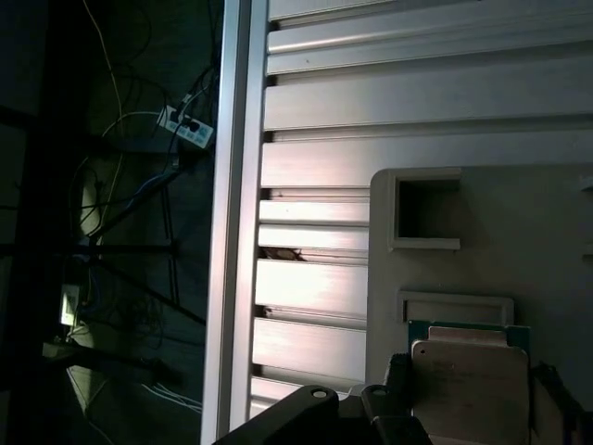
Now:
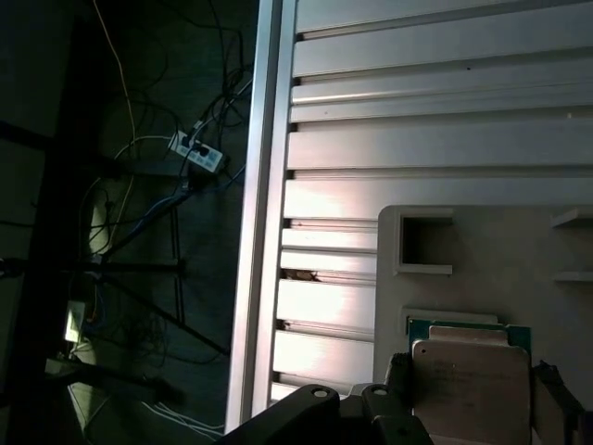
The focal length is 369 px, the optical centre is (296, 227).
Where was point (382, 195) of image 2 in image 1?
[374, 157]
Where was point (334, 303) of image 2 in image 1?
[320, 286]
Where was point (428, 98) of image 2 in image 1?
[429, 39]
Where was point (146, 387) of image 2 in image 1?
[144, 369]
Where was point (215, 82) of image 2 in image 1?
[203, 53]
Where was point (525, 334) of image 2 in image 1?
on the gripper
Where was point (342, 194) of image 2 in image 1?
[327, 158]
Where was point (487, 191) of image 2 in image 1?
[500, 149]
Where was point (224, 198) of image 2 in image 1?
hidden
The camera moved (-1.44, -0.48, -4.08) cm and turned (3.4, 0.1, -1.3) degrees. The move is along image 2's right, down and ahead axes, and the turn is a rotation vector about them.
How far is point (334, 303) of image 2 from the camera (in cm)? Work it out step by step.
Same point in image 1: (320, 286)
Lens distortion: small
Corrected for the turn = (320, 286) rotated by (-3.4, -0.1, 1.3) degrees = (318, 309)
Parallax in x = 318 - 334 = -16 px
Pixels from centre = 318 - 296 = 22 px
Depth = (focal length * move right - pixels from centre * move ahead) / parallax = (369 * (-1.44) - 22 * (-4.08)) / (-16) = (-531.36 - (-89.76)) / (-16) = -441.6 / (-16) = 27.6 cm
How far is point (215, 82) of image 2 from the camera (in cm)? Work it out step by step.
Same point in image 1: (203, 53)
Lens distortion: small
Corrected for the turn = (203, 53) rotated by (-3.4, -0.1, 1.3) degrees = (208, 77)
Parallax in x = 208 - 215 = -7 px, too small to triangulate
Estimated depth: about 134.7 cm
